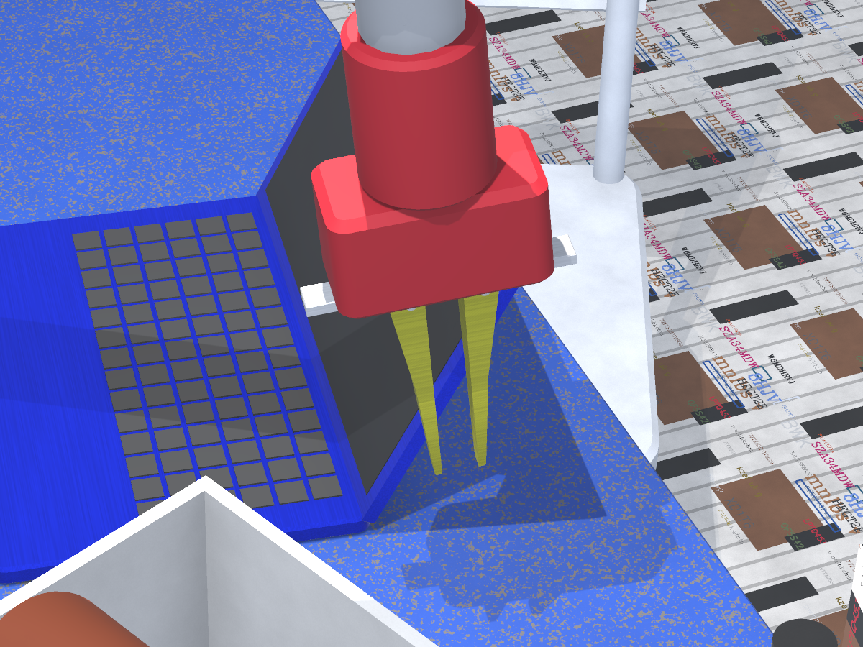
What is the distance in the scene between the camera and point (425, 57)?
1.181 meters

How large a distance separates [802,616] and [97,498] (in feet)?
4.495

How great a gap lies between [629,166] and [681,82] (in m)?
0.196

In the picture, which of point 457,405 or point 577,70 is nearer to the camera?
point 457,405

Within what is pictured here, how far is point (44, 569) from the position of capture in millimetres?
1497

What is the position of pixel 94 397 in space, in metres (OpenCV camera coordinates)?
(-0.191, 0.042, 1.601)

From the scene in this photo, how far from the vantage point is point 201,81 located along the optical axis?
73.75 inches

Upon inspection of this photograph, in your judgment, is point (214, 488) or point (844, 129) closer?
point (214, 488)

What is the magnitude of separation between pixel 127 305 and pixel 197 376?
0.078 meters

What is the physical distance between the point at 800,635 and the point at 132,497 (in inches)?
16.13

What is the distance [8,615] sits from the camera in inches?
47.97

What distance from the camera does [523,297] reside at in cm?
170.3

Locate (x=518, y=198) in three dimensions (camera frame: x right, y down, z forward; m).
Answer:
(0.038, -0.055, 1.238)

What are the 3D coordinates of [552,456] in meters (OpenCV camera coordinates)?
(0.068, 0.075, 1.592)

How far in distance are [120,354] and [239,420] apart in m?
0.091

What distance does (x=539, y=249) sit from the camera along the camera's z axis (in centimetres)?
125.8

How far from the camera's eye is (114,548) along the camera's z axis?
4.201 feet

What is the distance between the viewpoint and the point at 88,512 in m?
1.528

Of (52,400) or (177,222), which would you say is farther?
(177,222)

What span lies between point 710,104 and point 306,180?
1.828m

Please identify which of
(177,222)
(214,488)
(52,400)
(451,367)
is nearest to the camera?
(214,488)

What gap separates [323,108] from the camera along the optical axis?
1.697 meters

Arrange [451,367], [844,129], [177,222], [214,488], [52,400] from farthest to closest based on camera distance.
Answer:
[844,129]
[177,222]
[52,400]
[451,367]
[214,488]
